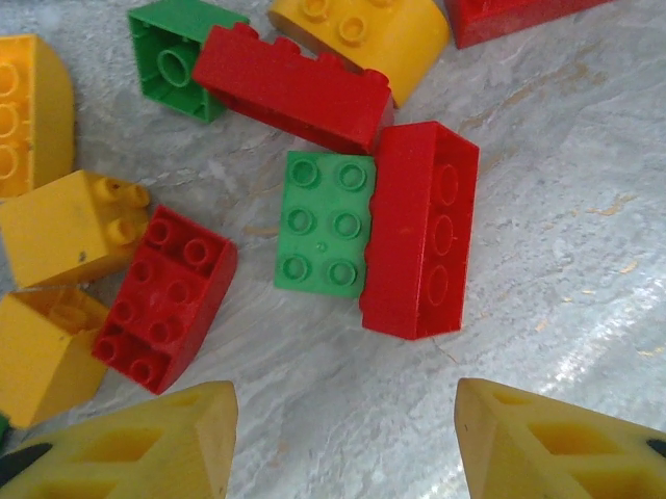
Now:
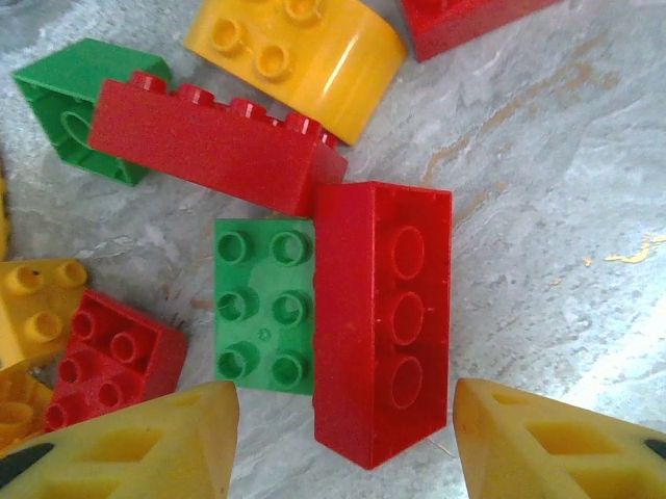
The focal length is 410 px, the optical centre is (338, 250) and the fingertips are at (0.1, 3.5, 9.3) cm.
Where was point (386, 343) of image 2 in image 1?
[428, 248]
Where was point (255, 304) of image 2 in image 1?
[317, 221]
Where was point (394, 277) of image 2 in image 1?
[438, 201]
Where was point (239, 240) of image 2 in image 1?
[312, 167]
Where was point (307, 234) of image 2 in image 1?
[367, 167]
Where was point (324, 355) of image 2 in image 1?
[379, 256]
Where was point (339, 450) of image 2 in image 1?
[386, 330]
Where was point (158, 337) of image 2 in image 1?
[225, 247]
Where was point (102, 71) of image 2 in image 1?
[202, 19]
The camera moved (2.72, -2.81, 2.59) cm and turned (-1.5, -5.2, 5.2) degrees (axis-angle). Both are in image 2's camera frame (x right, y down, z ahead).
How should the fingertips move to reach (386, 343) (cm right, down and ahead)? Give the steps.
Same point in image 1: (428, 248)
Lens distortion: small
Without the rotation = (428, 248) rotated by (1.5, 5.2, -5.2) degrees = (467, 227)
Shift in y = 227 - 343 = -116 px
Pixels from centre = 227 - 250 = -23 px
Depth = (focal length * move down - pixels from centre * move ahead) / shift = (410 * (-2.81) - (-23) * 2.59) / (-116) = (-1152.1 - (-59.57)) / (-116) = -1092.53 / (-116) = 9.4 cm
Right of the camera = (x - centre x) * depth / focal length = (386 - 338) * 9.4 / 410 = 1.1 cm
Down from the camera = (y - centre y) * depth / focal length = (343 - 250) * 9.4 / 410 = 2.1 cm
Offset = (right, down, depth) - fingertips = (1.1, 2.1, 9.4) - (0.1, 3.5, 9.3) = (1.0, -1.4, 0.1) cm
Between the fingers? maybe
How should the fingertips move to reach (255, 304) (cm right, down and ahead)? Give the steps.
Same point in image 1: (317, 221)
Lens distortion: small
Without the rotation = (317, 221) rotated by (1.5, 5.2, -5.2) degrees = (351, 211)
Shift in x = 351 - 255 = 96 px
Pixels from centre = 351 - 338 = 13 px
Depth = (focal length * move right - pixels from centre * move ahead) / shift = (410 * 2.72 - 13 * 2.59) / 96 = (1115.2 - 33.67) / 96 = 1081.53 / 96 = 11.3 cm
Right of the camera = (x - centre x) * depth / focal length = (255 - 338) * 11.3 / 410 = -2.3 cm
Down from the camera = (y - centre y) * depth / focal length = (304 - 250) * 11.3 / 410 = 1.5 cm
Offset = (right, down, depth) - fingertips = (-2.3, 1.5, 11.3) - (0.1, 3.5, 9.3) = (-2.4, -2.0, 2.0) cm
Between the fingers? no
